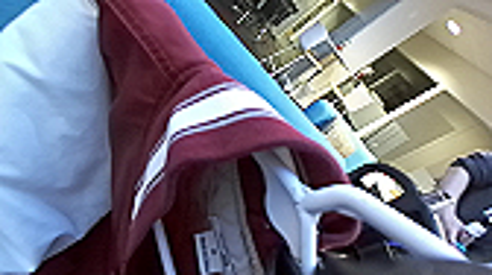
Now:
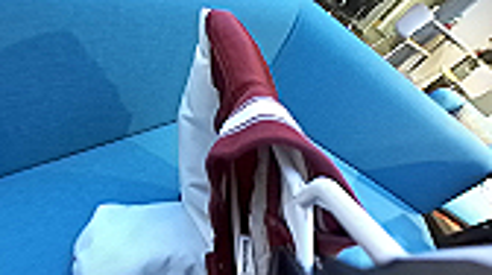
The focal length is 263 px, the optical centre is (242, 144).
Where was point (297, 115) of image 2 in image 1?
hidden
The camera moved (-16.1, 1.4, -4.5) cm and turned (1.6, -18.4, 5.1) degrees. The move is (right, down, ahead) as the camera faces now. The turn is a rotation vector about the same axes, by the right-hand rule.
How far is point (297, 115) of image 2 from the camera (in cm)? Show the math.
Same point in image 1: hidden, so can't triangulate
Depth by eye ≈ 96.0 cm
